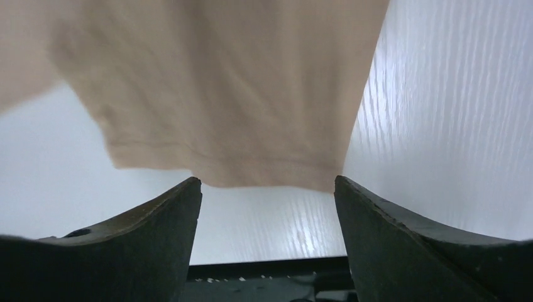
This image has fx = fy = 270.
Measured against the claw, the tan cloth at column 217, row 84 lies left.
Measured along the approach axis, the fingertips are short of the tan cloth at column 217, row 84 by 0.065 metres.
